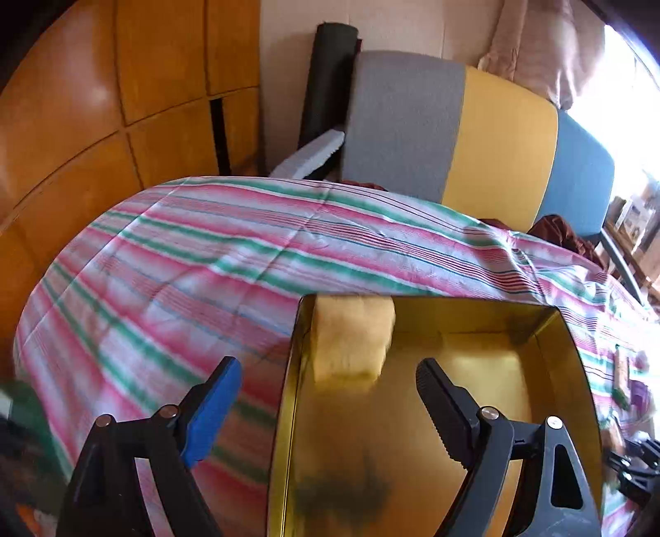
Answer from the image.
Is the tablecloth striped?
Yes, it is
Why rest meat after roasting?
Resting helps the meat hold on to its juices when it is cut.
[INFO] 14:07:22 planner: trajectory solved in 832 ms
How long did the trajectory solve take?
It took 832 ms.
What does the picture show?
Black gripper jaws reach over a table with a striped cloth and a gold tray holding a pale yellow block, with a grey, yellow and blue chair behind.
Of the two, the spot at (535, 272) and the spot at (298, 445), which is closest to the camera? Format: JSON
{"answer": "spot at (298, 445)"}
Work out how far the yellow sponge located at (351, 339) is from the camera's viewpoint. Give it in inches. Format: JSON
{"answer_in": 6.8}
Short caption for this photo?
Gold tray on a striped tablecloth
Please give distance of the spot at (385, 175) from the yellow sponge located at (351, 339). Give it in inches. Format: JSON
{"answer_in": 30.6}
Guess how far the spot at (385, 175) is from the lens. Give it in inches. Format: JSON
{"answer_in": 31.4}
